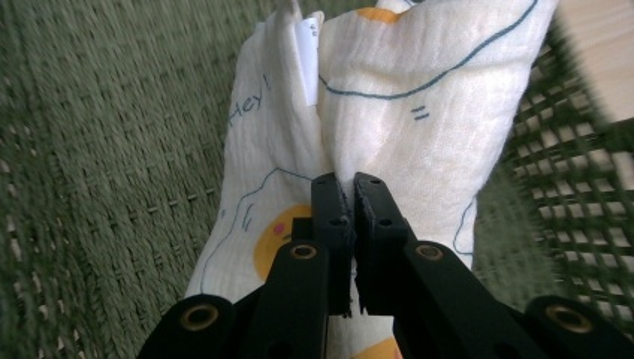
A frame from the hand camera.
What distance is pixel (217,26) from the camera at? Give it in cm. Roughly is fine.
19
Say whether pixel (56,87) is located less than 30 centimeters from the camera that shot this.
Yes
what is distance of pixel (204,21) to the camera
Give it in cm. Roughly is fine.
19
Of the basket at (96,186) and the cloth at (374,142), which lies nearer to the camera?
cloth
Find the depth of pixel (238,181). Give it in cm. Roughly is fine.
16
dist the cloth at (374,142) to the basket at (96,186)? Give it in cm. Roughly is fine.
16
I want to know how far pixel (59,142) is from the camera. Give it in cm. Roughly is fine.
18
